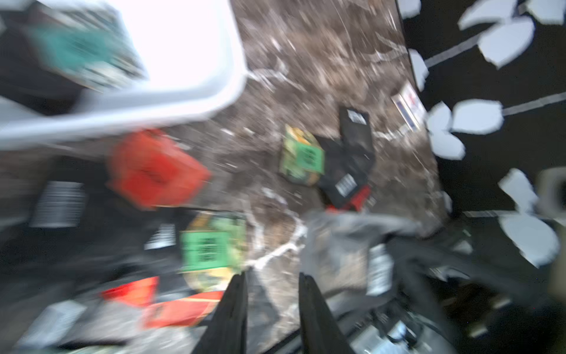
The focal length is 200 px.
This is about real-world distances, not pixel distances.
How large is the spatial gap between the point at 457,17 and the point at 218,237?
0.69 metres

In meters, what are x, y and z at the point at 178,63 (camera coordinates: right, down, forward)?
(-0.116, -0.119, 0.232)

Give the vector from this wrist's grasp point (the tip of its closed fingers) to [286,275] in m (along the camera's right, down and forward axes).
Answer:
(0.011, 0.081, 0.173)

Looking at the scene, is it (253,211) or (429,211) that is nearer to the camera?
(253,211)

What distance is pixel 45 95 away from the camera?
0.17m

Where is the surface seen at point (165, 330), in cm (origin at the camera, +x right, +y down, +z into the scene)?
(-11.4, 15.0, 20.0)

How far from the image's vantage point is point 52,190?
0.16m

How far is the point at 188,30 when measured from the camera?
241 mm

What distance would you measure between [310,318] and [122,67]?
0.26 metres

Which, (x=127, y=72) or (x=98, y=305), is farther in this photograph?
(x=127, y=72)

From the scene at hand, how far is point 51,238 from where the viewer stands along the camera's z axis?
0.15 metres

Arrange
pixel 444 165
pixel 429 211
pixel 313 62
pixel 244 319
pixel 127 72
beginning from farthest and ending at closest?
pixel 444 165
pixel 429 211
pixel 313 62
pixel 127 72
pixel 244 319

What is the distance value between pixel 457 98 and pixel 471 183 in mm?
206

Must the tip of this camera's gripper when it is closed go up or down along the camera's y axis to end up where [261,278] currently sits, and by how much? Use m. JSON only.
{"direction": "down", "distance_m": 0.075}

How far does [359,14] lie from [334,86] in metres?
0.20

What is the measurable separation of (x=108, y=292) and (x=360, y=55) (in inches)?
20.18

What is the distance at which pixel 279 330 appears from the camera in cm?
25.4

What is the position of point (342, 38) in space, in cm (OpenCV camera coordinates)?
(12.7, -24.6, 39.0)

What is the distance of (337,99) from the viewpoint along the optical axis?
14.20 inches

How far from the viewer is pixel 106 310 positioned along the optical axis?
0.592 feet

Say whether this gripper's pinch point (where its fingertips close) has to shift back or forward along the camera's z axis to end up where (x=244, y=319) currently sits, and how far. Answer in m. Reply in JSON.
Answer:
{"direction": "back", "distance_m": 0.026}

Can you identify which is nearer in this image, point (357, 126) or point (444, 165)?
point (357, 126)

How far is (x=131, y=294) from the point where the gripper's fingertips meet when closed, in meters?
0.17

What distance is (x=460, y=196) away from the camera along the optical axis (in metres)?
0.53

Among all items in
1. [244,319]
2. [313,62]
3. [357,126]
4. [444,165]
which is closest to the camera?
[244,319]

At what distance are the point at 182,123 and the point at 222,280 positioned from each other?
17.1cm

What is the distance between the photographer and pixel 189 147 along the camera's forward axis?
0.759 ft
